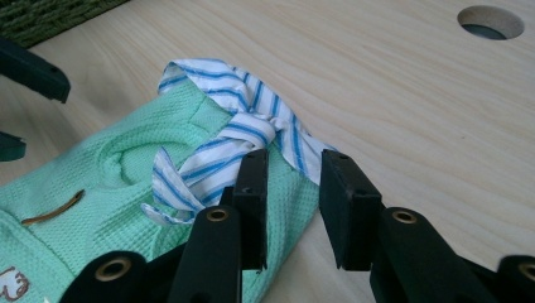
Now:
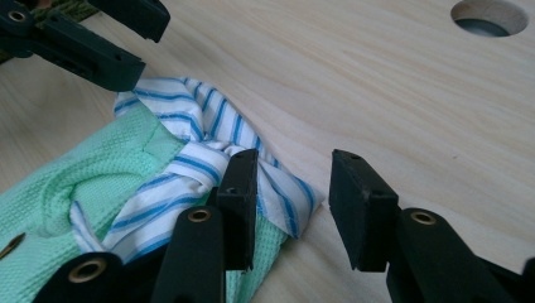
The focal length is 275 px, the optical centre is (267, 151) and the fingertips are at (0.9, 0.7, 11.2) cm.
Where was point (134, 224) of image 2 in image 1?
[193, 178]
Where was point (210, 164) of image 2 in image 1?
[259, 130]
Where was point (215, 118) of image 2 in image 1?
[254, 96]
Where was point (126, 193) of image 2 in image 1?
[181, 155]
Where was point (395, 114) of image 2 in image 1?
[411, 100]
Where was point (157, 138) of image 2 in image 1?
[203, 111]
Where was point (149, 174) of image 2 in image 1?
[195, 143]
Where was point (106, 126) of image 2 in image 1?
[151, 101]
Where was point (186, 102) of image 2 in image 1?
[232, 80]
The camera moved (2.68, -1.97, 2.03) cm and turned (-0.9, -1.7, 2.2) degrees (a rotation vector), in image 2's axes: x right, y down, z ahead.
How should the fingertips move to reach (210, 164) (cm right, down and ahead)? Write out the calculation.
In image 1: (259, 130)
Lens distortion: small
With the camera's turn undone = (259, 130) rotated by (0.9, 1.7, -2.2) degrees = (266, 126)
Disparity in x = 266 − 210 = 56 px
Pixels from centre = 266 − 267 = -1 px
Depth = (focal length × move right − pixels from centre × move ahead) ÷ disparity = (275 × 2.68 − (-1) × 2.03) ÷ 56 = (737 − (-2.03)) ÷ 56 = 739.03 ÷ 56 = 13.2 cm
Right of the camera = (x − centre x) × depth ÷ focal length = (210 − 267) × 13.2 ÷ 275 = -2.7 cm
Down from the camera = (y − centre y) × depth ÷ focal length = (164 − 151) × 13.2 ÷ 275 = 0.6 cm
Offset = (right, down, depth) − fingertips = (-2.7, 0.6, 13.2) − (0.9, 0.7, 11.2) = (-3.6, -0.1, 2.0) cm
Would the fingertips close on that exact spot? no
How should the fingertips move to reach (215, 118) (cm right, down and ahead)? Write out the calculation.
In image 1: (254, 96)
Lens distortion: small
With the camera's turn undone = (254, 96) rotated by (0.9, 1.7, -2.2) degrees = (260, 92)
Disparity in x = 260 − 215 = 45 px
Pixels from centre = 260 − 267 = -7 px
Depth = (focal length × move right − pixels from centre × move ahead) ÷ disparity = (275 × 2.68 − (-7) × 2.03) ÷ 45 = (737 − (-14.21)) ÷ 45 = 751.21 ÷ 45 = 16.7 cm
Right of the camera = (x − centre x) × depth ÷ focal length = (215 − 267) × 16.7 ÷ 275 = -3.2 cm
Down from the camera = (y − centre y) × depth ÷ focal length = (118 − 151) × 16.7 ÷ 275 = -2.0 cm
Offset = (right, down, depth) − fingertips = (-3.2, -2.0, 16.7) − (0.9, 0.7, 11.2) = (-4.1, -2.7, 5.5) cm
Would the fingertips close on that exact spot? no
